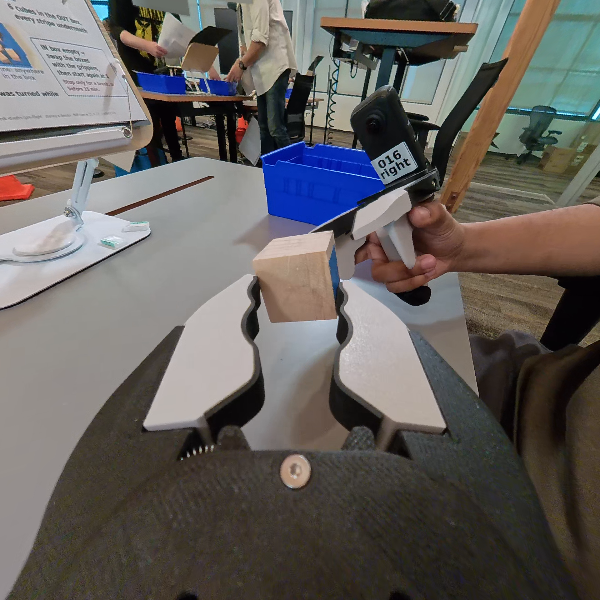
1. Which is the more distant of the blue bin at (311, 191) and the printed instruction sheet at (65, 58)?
the blue bin
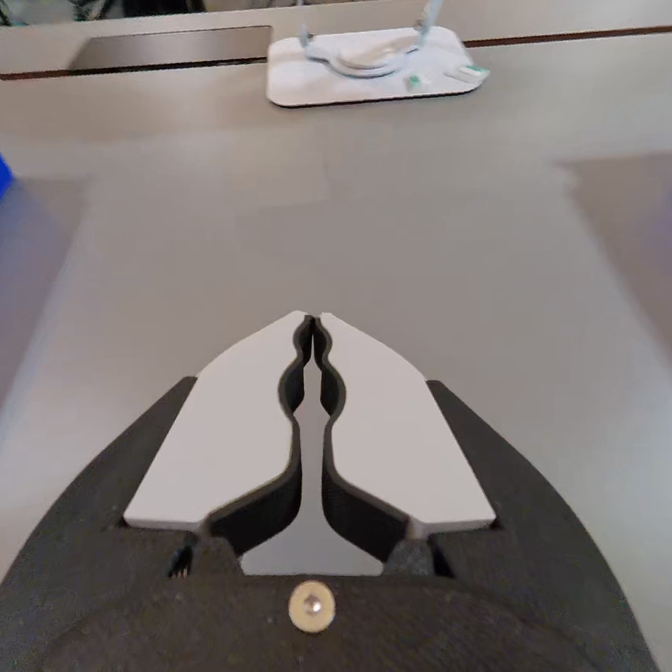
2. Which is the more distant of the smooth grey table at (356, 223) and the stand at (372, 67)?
the stand
